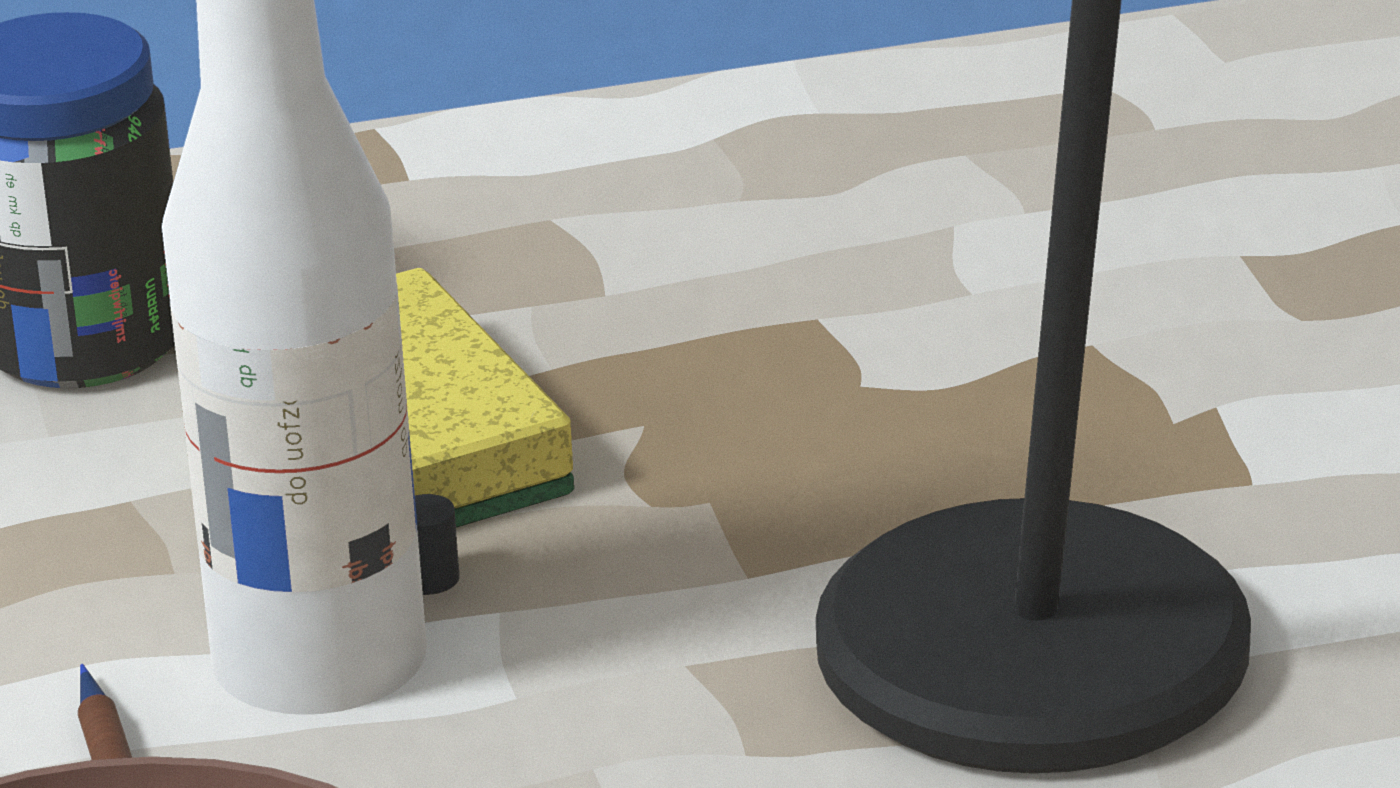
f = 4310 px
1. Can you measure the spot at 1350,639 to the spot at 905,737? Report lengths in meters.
about 0.13 m
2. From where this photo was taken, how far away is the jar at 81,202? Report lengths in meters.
about 1.30 m
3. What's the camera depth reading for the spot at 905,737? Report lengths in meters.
about 1.15 m
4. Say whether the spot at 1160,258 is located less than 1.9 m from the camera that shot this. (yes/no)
yes
